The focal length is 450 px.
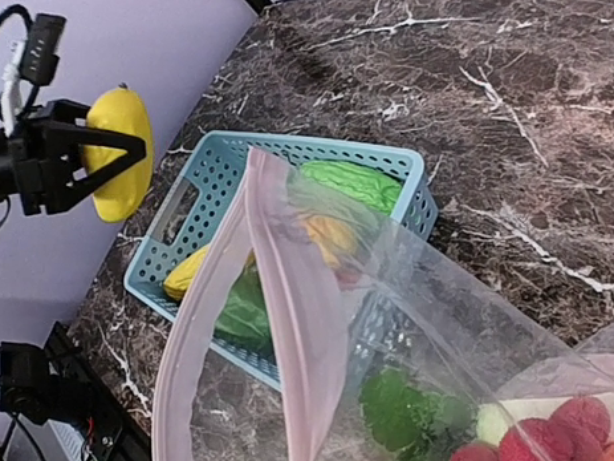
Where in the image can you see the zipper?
[276,290]

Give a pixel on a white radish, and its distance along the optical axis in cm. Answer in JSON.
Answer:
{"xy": [552, 409], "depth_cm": 22.8}

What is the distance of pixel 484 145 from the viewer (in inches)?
16.26

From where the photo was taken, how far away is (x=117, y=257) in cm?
67.8

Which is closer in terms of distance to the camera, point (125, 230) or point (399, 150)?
point (399, 150)

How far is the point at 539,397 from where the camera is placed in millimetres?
238

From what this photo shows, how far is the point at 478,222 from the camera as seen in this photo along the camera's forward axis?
15.04 inches

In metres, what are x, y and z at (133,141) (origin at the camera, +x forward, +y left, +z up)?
(0.321, 0.130, 0.068)

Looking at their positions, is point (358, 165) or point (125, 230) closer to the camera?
point (358, 165)

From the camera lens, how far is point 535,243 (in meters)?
0.34

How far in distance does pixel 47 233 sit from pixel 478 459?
0.70 meters

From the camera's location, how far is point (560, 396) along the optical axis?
235 millimetres

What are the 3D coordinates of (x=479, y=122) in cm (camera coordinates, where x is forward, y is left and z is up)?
(42.8, -17.3, 11.0)

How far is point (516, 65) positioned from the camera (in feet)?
1.42

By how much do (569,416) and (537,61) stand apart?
36.2 centimetres

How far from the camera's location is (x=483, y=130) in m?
0.42

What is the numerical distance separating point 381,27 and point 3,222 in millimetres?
633

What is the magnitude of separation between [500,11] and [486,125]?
184 mm

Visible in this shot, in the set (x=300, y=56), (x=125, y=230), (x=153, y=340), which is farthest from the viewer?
(x=125, y=230)
